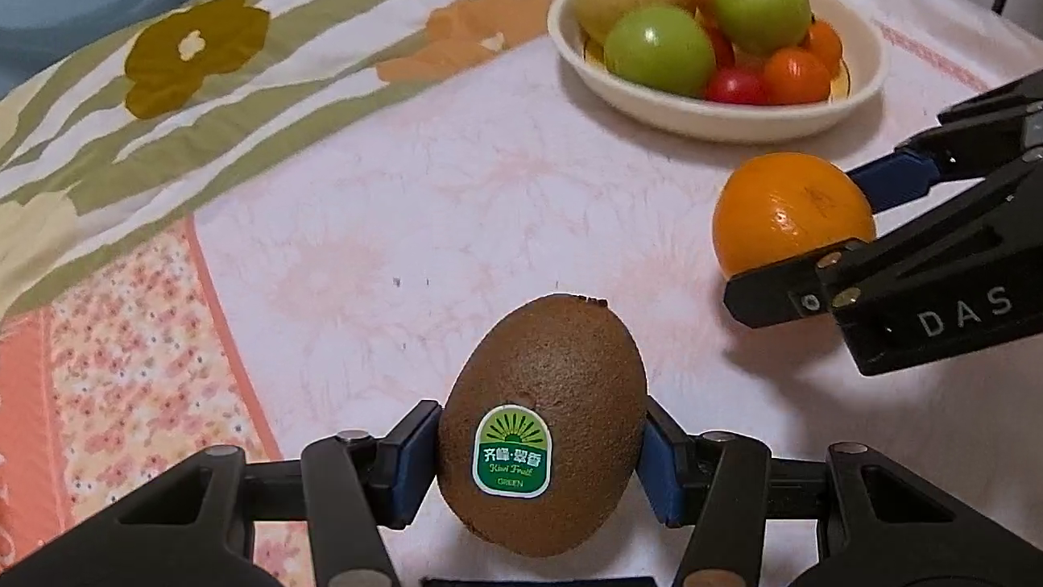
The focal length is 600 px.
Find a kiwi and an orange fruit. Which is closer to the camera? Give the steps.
Kiwi: pixel (544, 416), depth: about 12.3 cm
Orange fruit: pixel (781, 206), depth: about 17.5 cm
Compare the depths: 12.3 < 17.5
Closer: kiwi
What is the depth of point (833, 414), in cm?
19.3
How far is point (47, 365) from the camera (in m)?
0.237
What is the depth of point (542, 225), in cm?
26.4
